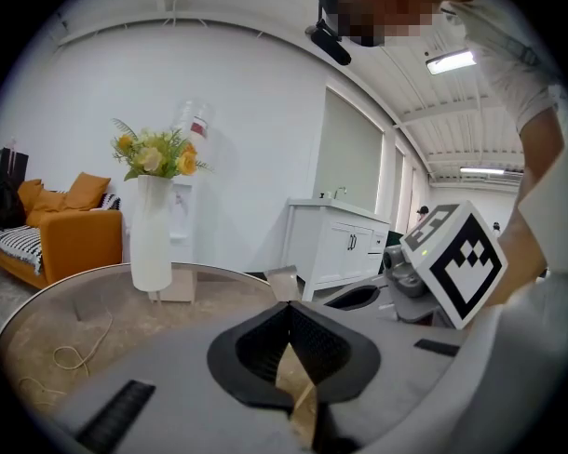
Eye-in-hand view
Q1. How far does the surface at (x=294, y=137) lie from the point of view of this shot (centimeters)?
A1. 123

Q2. Give me the depth of the surface at (x=208, y=220). Use centimeters.
A2. 103

Q3. Which one's further back, the surface at (x=314, y=103) or the surface at (x=408, y=288)?
A3. surface at (x=314, y=103)

Q4. Where along the depth axis is the surface at (x=229, y=194), counting from the camera (centimeters)?
A4. 108

Q5. Along the viewing direction, how far away is the surface at (x=377, y=151) (centimeters)?
A5. 197

